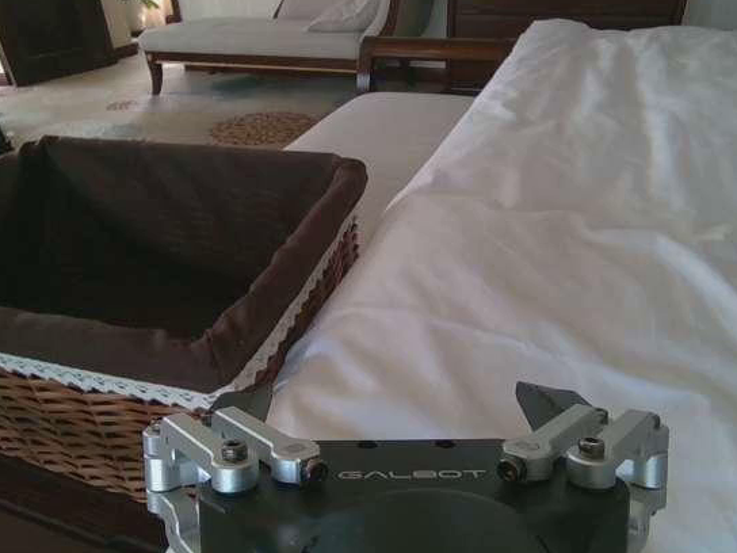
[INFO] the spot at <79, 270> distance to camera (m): 0.660
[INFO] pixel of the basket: <136, 347>
